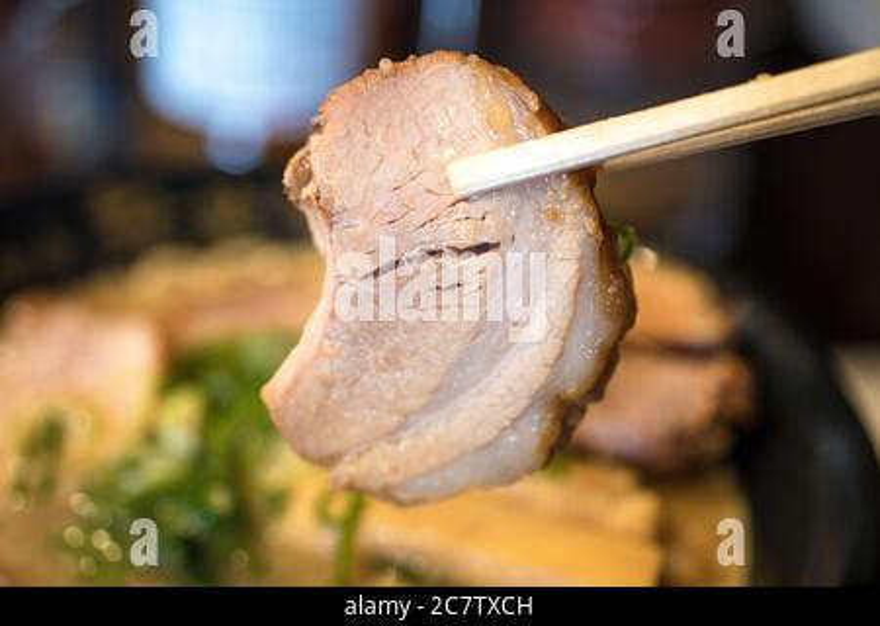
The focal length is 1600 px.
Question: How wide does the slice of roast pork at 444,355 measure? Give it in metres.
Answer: About 0.048 m, judging by the image.

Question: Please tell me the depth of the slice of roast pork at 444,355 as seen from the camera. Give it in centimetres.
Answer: The camera is 25.6 cm from the slice of roast pork at 444,355.

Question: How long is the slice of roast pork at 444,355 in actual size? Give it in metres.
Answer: It's 0.070 m long.

